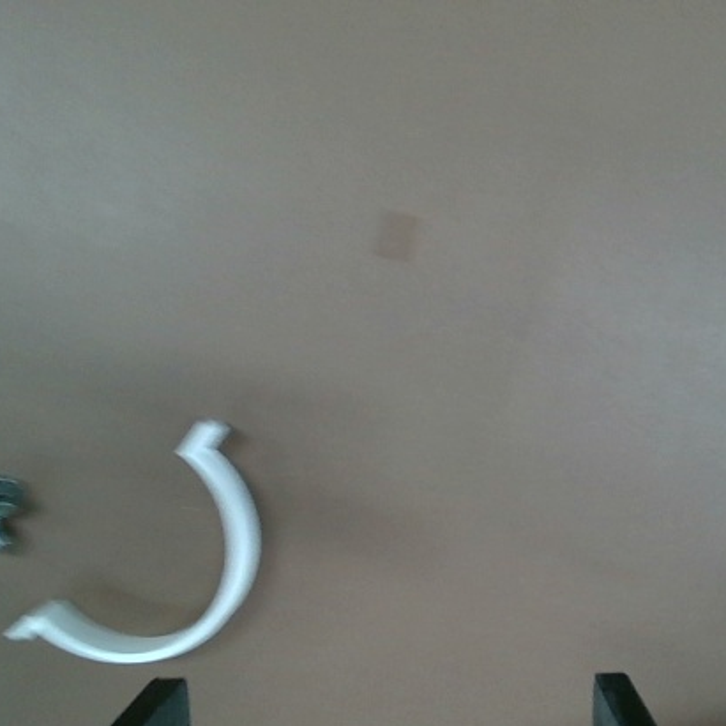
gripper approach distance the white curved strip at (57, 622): 28.2 centimetres
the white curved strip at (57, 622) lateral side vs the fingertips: left
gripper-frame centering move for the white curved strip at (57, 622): left 24.4 centimetres and down 9.0 centimetres
